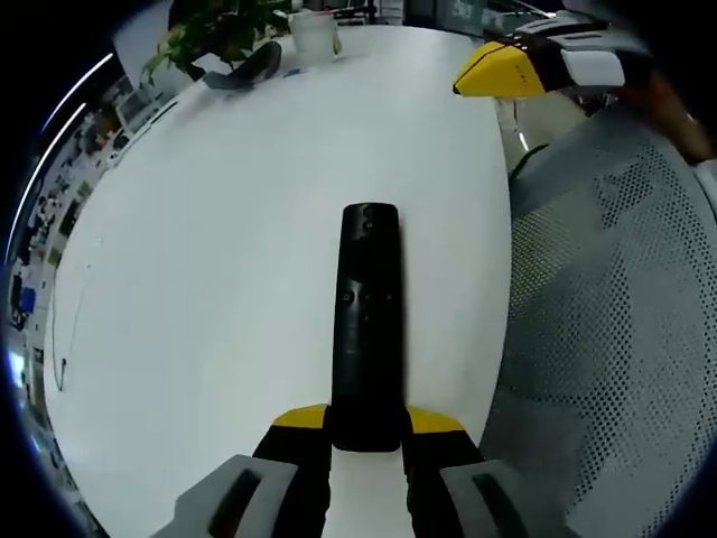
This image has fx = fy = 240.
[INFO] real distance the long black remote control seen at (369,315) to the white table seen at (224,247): 13.6 centimetres
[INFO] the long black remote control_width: 3.6 centimetres
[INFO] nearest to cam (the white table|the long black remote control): The long black remote control
